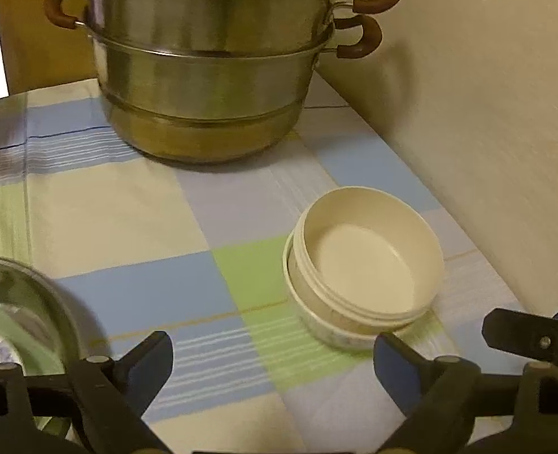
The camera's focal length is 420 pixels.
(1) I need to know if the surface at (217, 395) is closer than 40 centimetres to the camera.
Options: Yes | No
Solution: Yes
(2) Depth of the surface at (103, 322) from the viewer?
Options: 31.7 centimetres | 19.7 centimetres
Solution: 31.7 centimetres
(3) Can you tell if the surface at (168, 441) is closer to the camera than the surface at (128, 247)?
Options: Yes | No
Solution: Yes
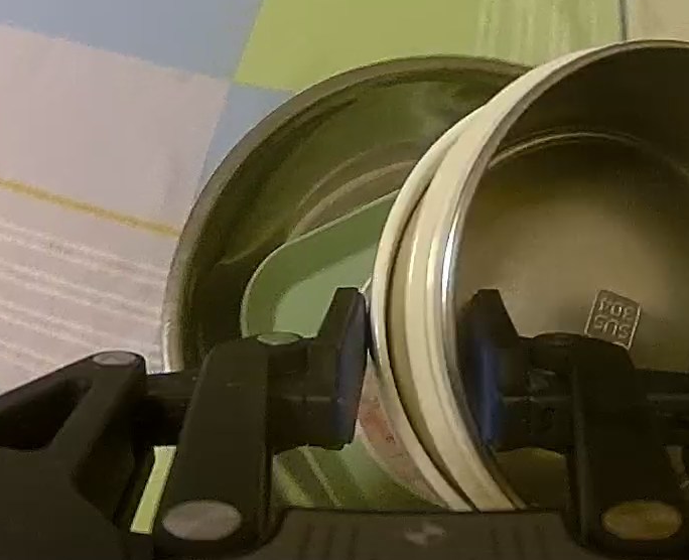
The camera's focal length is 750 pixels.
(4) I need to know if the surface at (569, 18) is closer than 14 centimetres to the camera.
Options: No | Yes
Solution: No
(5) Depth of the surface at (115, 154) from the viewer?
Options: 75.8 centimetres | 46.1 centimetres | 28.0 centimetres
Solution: 28.0 centimetres
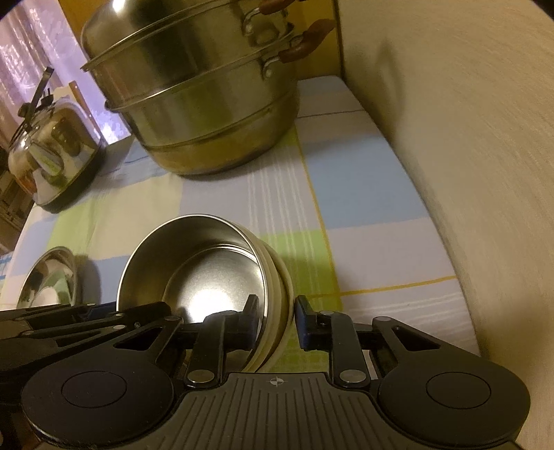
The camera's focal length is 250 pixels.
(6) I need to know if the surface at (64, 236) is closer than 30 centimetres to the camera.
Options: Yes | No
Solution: No
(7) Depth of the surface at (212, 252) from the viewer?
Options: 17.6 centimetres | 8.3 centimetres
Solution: 17.6 centimetres
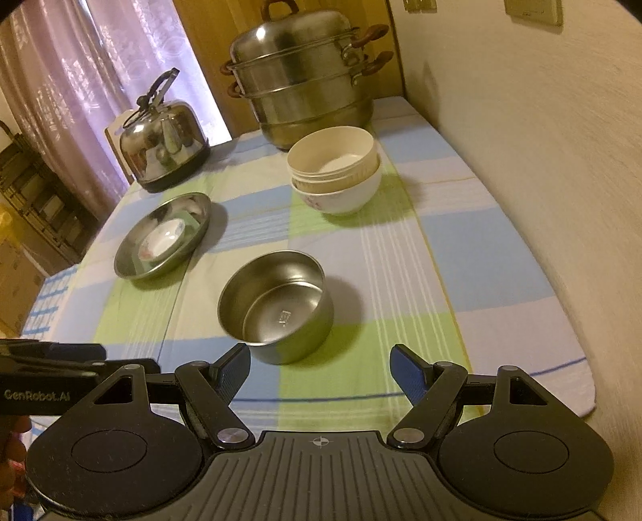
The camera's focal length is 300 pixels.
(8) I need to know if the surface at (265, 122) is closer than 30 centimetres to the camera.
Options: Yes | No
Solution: No
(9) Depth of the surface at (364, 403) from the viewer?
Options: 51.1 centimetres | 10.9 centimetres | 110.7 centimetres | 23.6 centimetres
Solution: 23.6 centimetres
